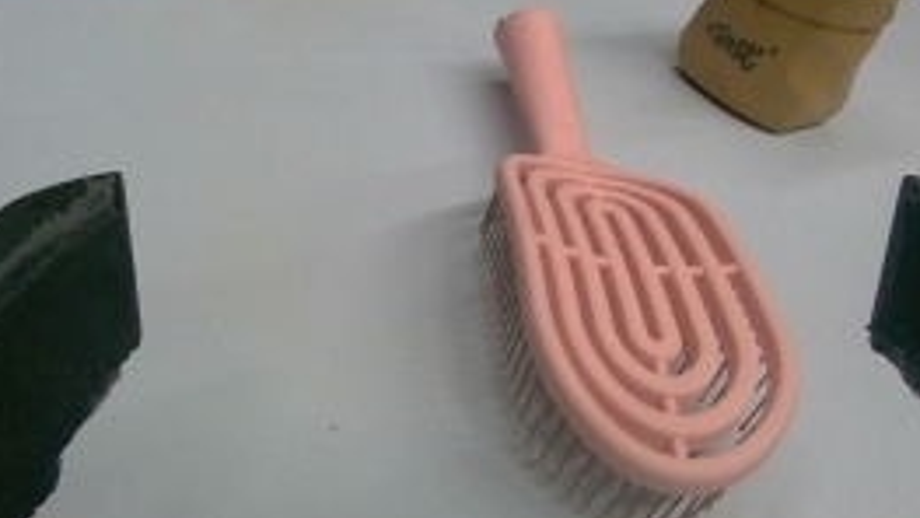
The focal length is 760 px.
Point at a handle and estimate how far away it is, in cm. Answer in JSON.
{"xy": [526, 33], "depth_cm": 32.8}
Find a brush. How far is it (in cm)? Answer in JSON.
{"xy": [645, 344], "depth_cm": 18.7}
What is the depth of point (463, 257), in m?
0.251
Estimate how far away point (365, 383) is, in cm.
20.1
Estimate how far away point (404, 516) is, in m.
0.173
